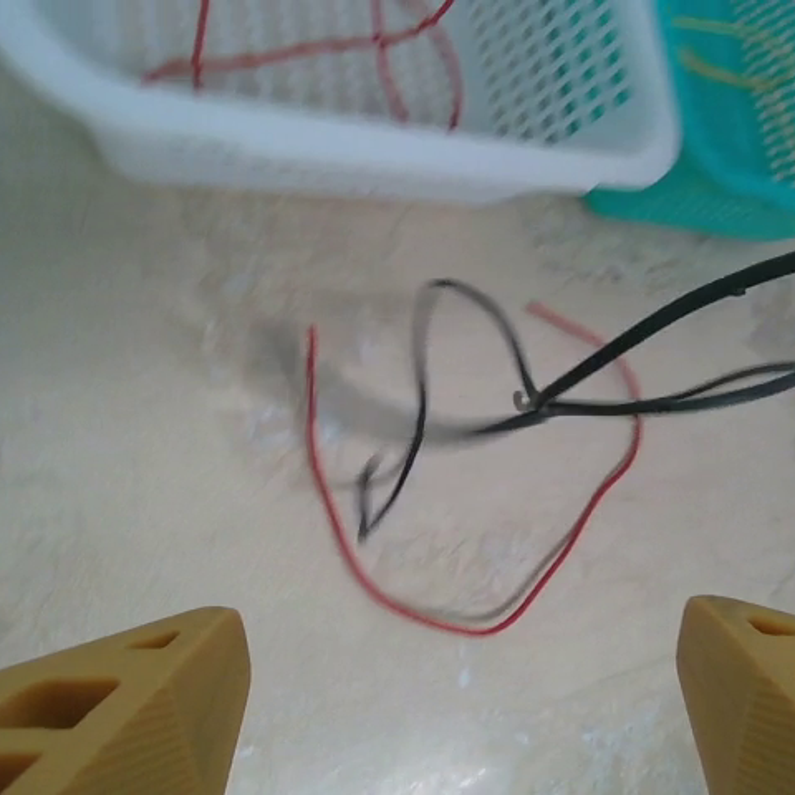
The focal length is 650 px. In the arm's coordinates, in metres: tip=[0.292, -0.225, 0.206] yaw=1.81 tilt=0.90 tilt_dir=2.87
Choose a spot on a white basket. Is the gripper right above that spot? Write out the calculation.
White basket: pixel (567, 111)
Where the gripper would land: (199, 604)
Offset right in the picture: about 0.136 m
Offset up in the picture: about 0.237 m
Picture right, in the arm's axes = (cos(yaw), sin(yaw)) = (cos(1.81), sin(1.81)) = (-0.237, 0.972)
Picture up, in the arm's axes = (-sin(yaw), cos(yaw)) = (-0.972, -0.237)
Move = offset right * picture right + offset up * picture up = 0.136 * (-0.237, 0.972) + 0.237 * (-0.972, -0.237) = (-0.263, 0.076) m
New position = tip + move = (0.292, -0.225) + (-0.263, 0.076) = (0.029, -0.149) m
Distance to move = sqrt((-0.263)^2 + 0.076^2) = 0.274 m
Lined up (within 0.02 m)? 0.274 >= 0.02, so no
